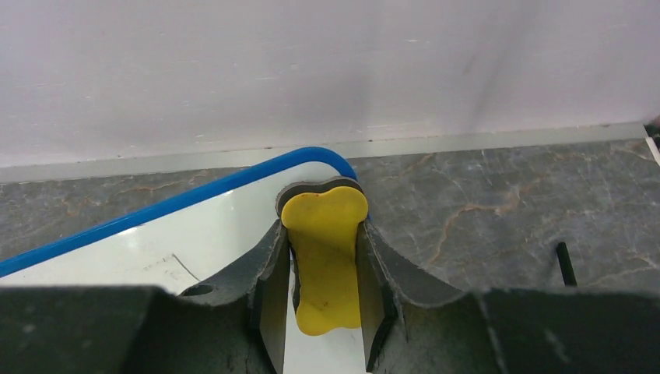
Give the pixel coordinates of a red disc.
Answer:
Not in frame.
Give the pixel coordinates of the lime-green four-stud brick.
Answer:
No lime-green four-stud brick in this image.
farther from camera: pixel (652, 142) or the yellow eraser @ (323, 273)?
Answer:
pixel (652, 142)
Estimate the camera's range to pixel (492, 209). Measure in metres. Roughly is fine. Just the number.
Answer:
0.30
